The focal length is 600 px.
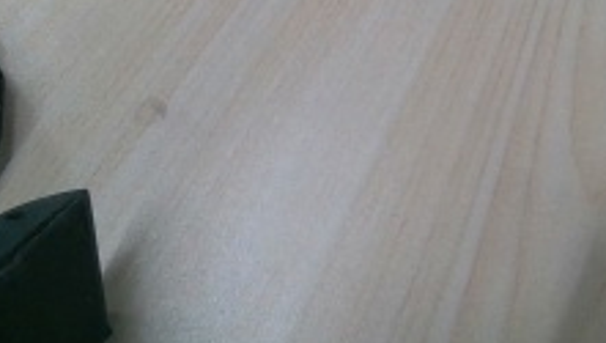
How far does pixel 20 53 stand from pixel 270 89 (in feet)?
0.171

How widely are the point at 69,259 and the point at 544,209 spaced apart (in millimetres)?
78

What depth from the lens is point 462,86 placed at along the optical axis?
11.7 centimetres

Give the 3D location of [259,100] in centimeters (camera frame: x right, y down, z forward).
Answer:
(-0.8, -1.4, 11.7)

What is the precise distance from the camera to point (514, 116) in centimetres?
11.4

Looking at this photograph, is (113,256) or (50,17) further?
(50,17)

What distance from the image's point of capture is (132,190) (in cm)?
10.9

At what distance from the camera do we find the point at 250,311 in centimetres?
9.8

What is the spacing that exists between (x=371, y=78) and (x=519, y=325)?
0.054 meters

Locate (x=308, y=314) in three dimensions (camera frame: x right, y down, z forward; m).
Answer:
(0.001, 0.023, 0.098)

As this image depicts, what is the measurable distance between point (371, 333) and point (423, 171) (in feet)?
0.102

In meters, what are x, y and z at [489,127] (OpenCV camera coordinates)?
(0.036, -0.008, 0.113)

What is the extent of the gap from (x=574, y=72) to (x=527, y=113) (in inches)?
0.58

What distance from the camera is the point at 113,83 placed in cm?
12.0

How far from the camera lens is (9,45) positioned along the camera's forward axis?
0.125 meters

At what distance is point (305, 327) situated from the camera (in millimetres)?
97

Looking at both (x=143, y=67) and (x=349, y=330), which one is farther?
(x=143, y=67)

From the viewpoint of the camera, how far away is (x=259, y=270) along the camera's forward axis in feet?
0.333

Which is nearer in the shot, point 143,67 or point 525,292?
point 525,292

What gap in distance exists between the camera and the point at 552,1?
0.126 metres

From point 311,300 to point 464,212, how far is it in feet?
0.103
